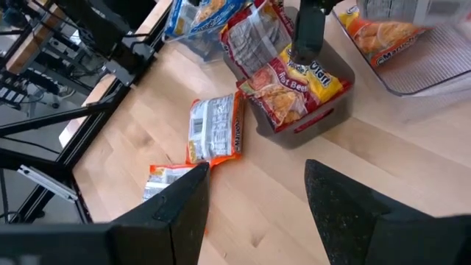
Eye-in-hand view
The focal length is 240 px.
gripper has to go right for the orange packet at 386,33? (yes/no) yes
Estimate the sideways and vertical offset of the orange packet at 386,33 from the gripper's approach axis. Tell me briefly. It's 8.0 inches right and 2.6 inches up.
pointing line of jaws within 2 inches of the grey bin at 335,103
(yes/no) no
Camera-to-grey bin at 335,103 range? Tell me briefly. Close to 11.6 inches.
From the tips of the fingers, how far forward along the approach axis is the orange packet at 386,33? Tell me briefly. 10.7 inches more.
